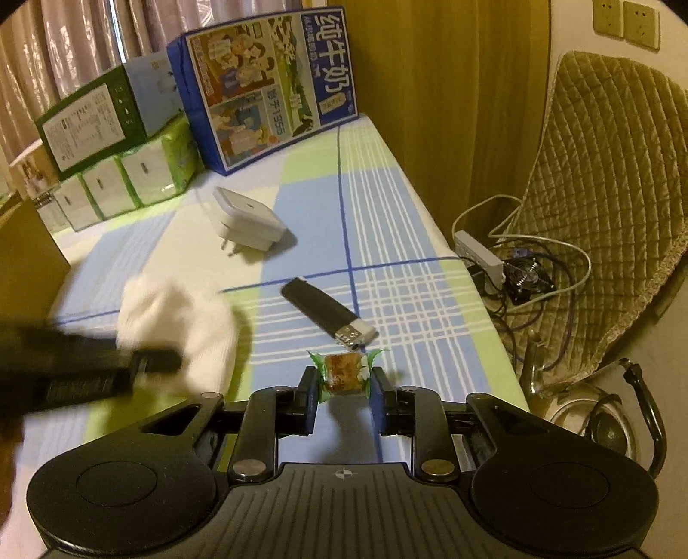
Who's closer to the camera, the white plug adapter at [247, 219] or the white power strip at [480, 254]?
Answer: white plug adapter
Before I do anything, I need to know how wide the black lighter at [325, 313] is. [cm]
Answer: 2.4
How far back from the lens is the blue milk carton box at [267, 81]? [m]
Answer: 0.385
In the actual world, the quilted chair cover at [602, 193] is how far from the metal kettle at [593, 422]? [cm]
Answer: 42.2
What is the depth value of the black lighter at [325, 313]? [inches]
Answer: 8.8
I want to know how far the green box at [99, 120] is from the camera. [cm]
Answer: 30.4
